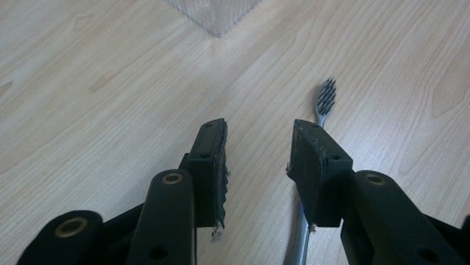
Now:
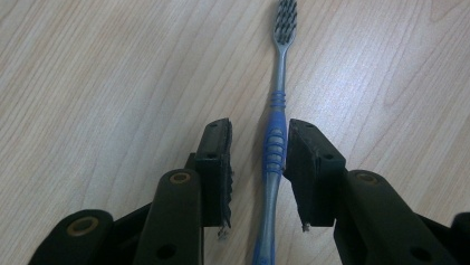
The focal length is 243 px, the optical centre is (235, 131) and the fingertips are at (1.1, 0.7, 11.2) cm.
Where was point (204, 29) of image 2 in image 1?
[264, 96]
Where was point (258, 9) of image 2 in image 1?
[305, 89]
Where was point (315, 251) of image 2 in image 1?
out of view
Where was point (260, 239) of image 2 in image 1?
out of view
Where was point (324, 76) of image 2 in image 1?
[351, 143]
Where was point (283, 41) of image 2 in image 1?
[322, 112]
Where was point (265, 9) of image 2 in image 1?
[310, 89]
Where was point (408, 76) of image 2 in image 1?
[417, 153]
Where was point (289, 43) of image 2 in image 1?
[327, 114]
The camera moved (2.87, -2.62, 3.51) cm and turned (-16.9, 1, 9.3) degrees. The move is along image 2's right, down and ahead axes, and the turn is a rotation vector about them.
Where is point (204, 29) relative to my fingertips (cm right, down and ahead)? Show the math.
In image 1: (264, 96)
Lens distortion: small
Without the rotation = (264, 96) rotated by (16.9, -1, -9.3) degrees = (249, 13)
Shift in x = 249 − 204 = 45 px
Pixels from centre = 249 − 235 = 14 px
Depth = (focal length × move right − pixels from centre × move ahead) ÷ shift = (243 × 2.87 − 14 × 3.51) ÷ 45 = (697.41 − 49.14) ÷ 45 = 648.27 ÷ 45 = 14.4 cm
Right of the camera = (x − centre x) × depth ÷ focal length = (204 − 235) × 14.4 ÷ 243 = -1.8 cm
Down from the camera = (y − centre y) × depth ÷ focal length = (29 − 131) × 14.4 ÷ 243 = -6.0 cm
From the fingertips = (right, down, depth) − fingertips = (-1.8, -6.0, 14.4) − (1.1, 0.7, 11.2) = (-2.9, -6.7, 3.2) cm
Between the fingers? no
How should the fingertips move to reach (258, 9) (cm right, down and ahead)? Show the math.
In image 1: (305, 89)
Lens distortion: small
Without the rotation = (305, 89) rotated by (16.9, -1, -9.3) degrees = (293, -3)
Shift in x = 293 − 258 = 35 px
Pixels from centre = 293 − 235 = 58 px
Depth = (focal length × move right − pixels from centre × move ahead) ÷ shift = (243 × 2.87 − 58 × 3.51) ÷ 35 = (697.41 − 203.58) ÷ 35 = 493.83 ÷ 35 = 14.1 cm
Right of the camera = (x − centre x) × depth ÷ focal length = (258 − 235) × 14.1 ÷ 243 = 1.3 cm
Down from the camera = (y − centre y) × depth ÷ focal length = (9 − 131) × 14.1 ÷ 243 = -7.1 cm
From the fingertips = (right, down, depth) − fingertips = (1.3, -7.1, 14.1) − (1.1, 0.7, 11.2) = (0.2, -7.8, 2.9) cm
Between the fingers? no
